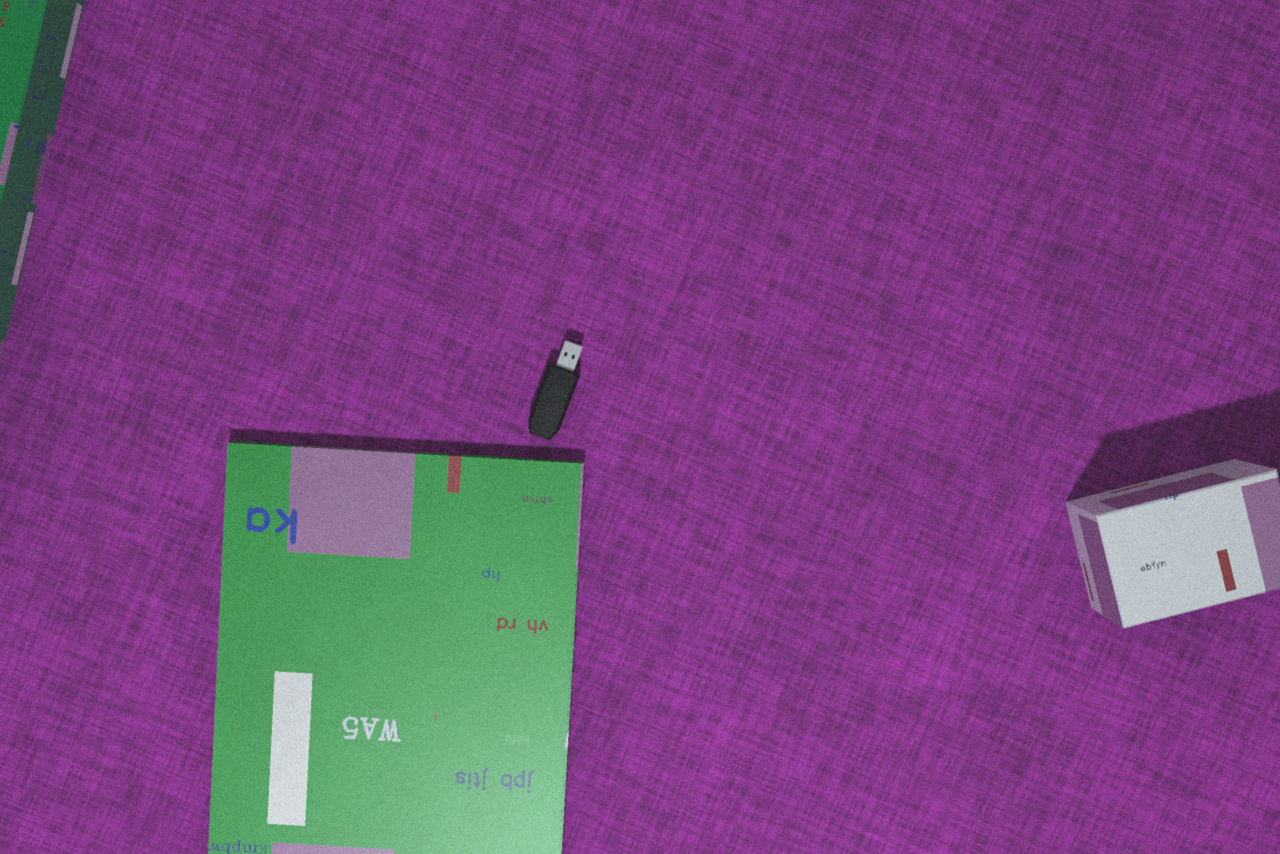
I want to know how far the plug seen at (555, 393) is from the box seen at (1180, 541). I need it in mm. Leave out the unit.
272

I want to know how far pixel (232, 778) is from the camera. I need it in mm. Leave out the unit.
881

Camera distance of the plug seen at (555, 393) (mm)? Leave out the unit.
871

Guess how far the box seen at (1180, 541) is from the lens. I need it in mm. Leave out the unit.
827

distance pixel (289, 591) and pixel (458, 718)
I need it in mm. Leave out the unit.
93

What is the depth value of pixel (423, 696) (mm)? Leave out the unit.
880

